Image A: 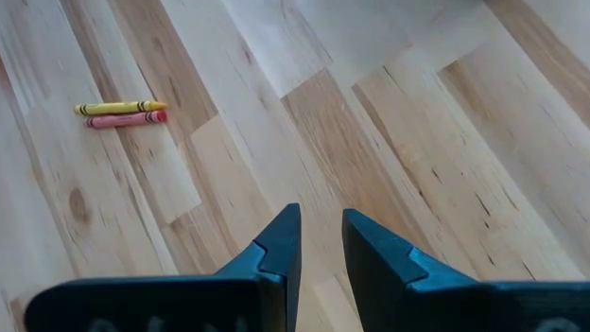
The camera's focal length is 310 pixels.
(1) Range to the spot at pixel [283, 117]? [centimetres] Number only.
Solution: 21.2
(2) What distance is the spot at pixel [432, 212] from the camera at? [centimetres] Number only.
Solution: 17.9
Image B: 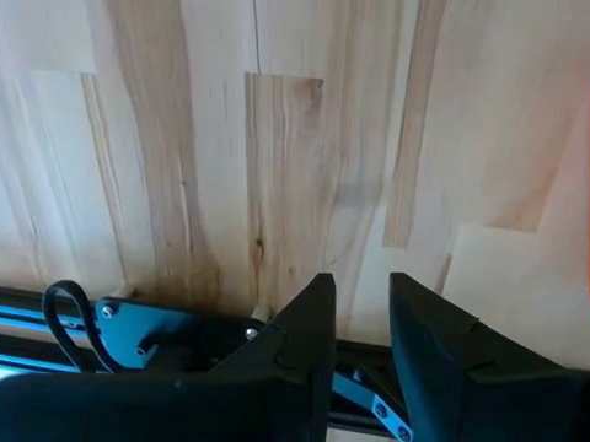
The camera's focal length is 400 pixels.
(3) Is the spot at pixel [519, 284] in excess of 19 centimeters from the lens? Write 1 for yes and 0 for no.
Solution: 1
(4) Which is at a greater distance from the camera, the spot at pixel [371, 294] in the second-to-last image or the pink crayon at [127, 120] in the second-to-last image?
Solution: pink crayon at [127, 120] in the second-to-last image
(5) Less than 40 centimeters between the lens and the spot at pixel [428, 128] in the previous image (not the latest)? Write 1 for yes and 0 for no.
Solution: 1
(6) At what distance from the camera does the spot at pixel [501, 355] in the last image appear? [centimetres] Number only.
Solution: 6.0
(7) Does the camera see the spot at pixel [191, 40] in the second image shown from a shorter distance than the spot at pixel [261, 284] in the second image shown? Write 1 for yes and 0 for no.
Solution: 1
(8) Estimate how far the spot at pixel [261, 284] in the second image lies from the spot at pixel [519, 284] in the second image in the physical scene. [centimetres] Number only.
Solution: 17.1
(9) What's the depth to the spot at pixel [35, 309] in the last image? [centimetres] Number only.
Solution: 32.2
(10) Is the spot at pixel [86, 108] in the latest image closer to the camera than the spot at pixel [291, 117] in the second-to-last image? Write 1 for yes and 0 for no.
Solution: 0
